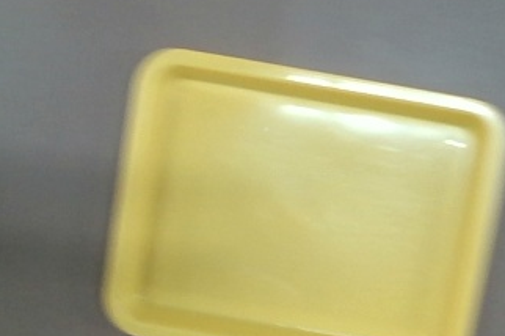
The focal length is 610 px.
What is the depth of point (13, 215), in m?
0.58
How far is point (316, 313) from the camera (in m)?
0.57
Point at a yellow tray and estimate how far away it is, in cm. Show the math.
Position in the image: (306, 215)
Edge pixels: (118, 185), (489, 249)
Span in the image = √((489 − 118)² + (249 − 185)²) = 376 px
Physical span ≈ 33.6 cm
Depth = focal length × physical span / span in the image = 610 × 33.6 / 376 = 54.5 cm
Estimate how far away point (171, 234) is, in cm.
57.3
